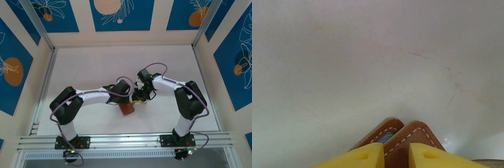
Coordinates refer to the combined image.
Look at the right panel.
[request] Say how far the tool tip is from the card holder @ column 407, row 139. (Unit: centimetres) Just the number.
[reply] 0.7
